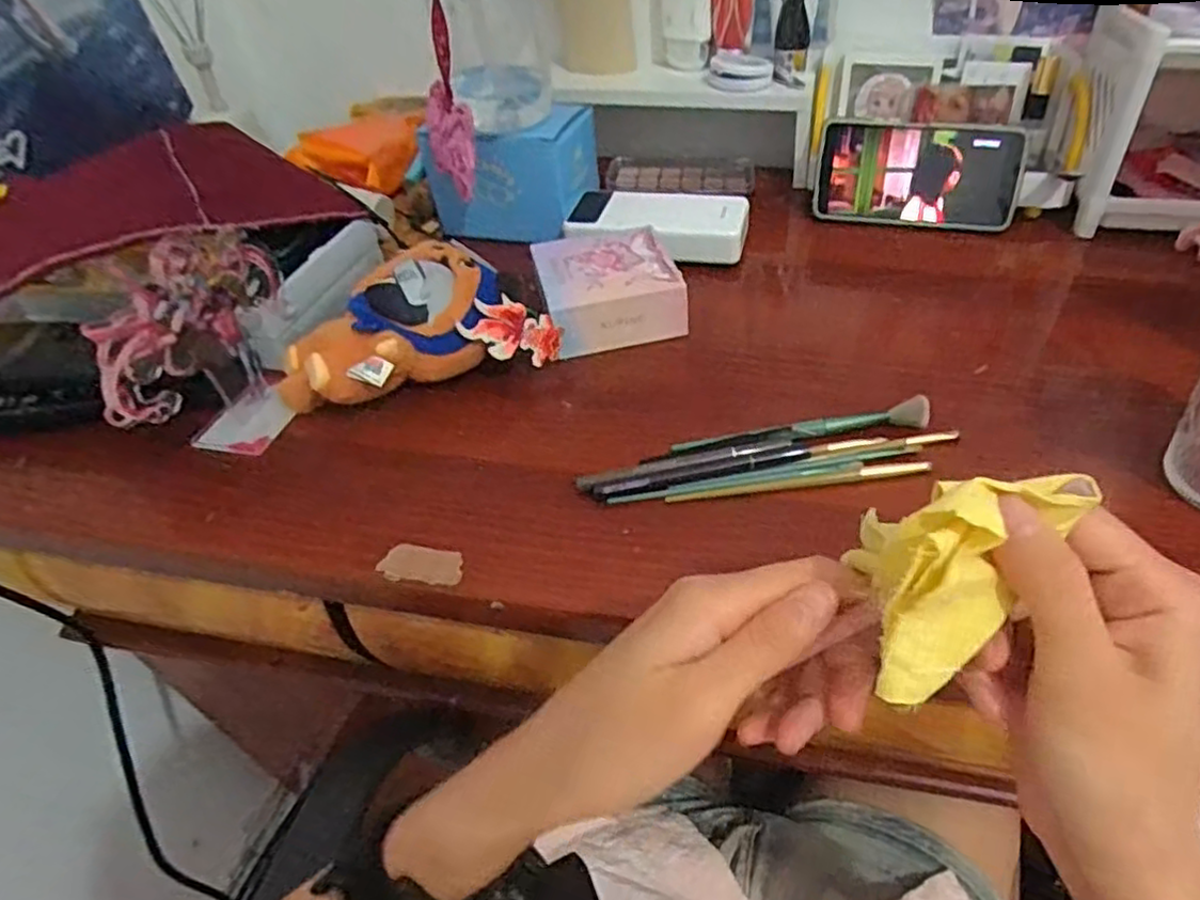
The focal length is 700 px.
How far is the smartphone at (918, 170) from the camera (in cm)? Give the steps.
Opposite edges: (818, 164), (1022, 179)
Real size parallel to the image plane ≈ 17.4 cm
Apparent size = √((1022 - 818)² + (179 - 164)²) = 205 px
Depth = focal length · real size / apparent size = 700 · 17.4 / 205 = 59.4 cm
